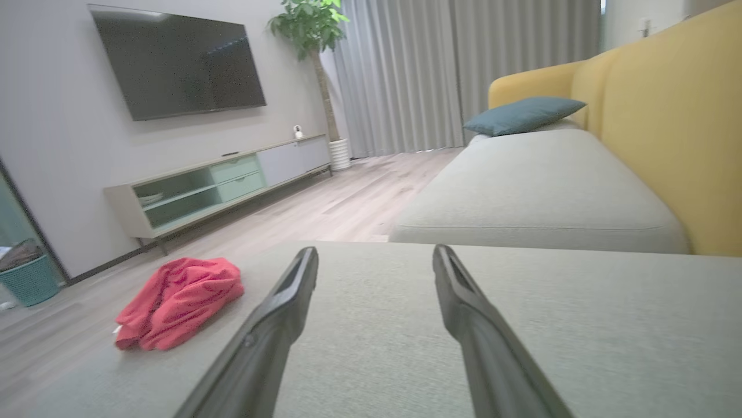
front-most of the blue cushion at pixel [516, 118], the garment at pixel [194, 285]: garment
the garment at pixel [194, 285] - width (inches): 3.7
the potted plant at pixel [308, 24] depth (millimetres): 2965
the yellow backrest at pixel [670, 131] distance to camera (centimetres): 56.1
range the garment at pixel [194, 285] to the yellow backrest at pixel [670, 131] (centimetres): 91.0
